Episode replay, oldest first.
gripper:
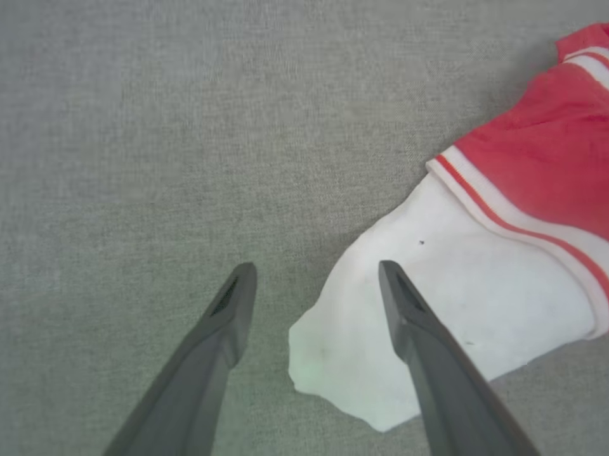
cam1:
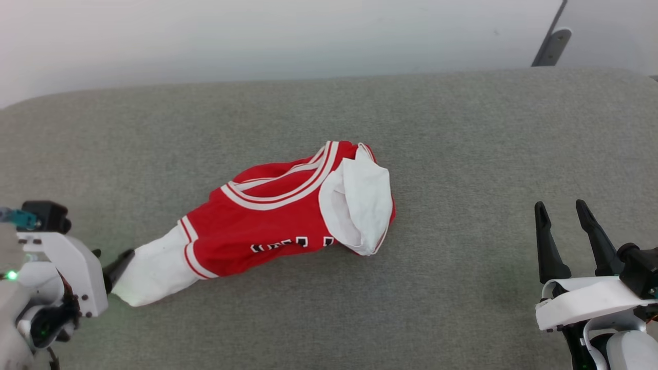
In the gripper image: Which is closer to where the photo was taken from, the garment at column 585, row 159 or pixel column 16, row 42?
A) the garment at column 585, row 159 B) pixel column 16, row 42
A

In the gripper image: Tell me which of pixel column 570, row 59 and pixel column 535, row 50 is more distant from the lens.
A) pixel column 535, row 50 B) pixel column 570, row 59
A

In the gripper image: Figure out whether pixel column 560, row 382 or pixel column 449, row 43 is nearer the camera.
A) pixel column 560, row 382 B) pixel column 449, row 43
A

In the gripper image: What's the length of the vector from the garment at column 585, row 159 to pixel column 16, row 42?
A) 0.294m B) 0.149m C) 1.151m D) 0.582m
A

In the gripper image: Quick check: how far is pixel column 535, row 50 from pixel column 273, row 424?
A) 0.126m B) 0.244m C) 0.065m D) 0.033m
B

